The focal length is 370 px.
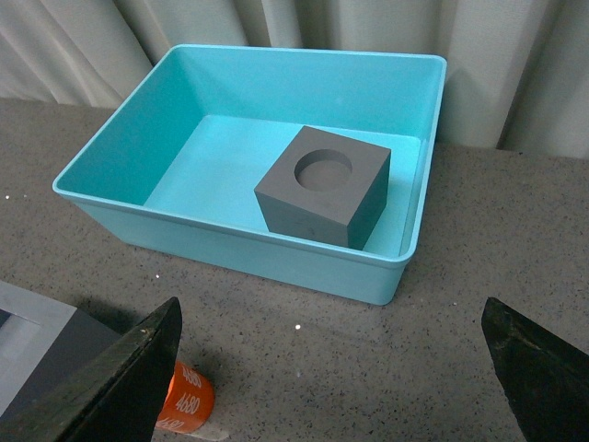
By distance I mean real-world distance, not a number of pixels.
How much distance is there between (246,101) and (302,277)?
27.3 cm

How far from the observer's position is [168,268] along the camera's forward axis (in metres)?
0.385

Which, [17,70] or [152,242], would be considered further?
[17,70]

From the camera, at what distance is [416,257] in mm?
348

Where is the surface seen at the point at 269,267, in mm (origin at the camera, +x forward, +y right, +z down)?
(326, -23, 37)

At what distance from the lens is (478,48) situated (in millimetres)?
339

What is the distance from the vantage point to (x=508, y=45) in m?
0.321

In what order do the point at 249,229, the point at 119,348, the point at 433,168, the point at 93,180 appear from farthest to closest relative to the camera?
the point at 433,168
the point at 93,180
the point at 249,229
the point at 119,348

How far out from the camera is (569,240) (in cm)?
33.4

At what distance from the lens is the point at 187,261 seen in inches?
15.21

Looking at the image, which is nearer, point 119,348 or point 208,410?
point 119,348

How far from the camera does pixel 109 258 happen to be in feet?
1.329

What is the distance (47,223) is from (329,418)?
0.409m

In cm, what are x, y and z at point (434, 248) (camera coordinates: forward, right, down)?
(35.1, 13.4, 2.2)

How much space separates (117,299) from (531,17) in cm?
45.6

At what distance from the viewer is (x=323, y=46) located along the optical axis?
42.6 cm

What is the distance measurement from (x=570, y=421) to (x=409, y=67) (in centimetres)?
36.8

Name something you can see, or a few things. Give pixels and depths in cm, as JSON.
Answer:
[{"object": "box", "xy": [275, 252], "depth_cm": 29.0}, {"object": "orange cylinder", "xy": [185, 401], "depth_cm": 25.1}]
